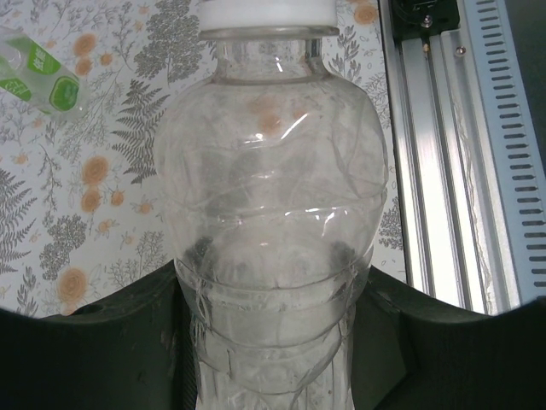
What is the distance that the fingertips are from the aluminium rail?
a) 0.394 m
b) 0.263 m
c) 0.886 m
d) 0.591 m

b

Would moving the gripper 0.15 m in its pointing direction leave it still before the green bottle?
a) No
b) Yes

b

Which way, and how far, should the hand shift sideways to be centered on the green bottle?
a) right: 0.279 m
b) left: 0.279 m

b

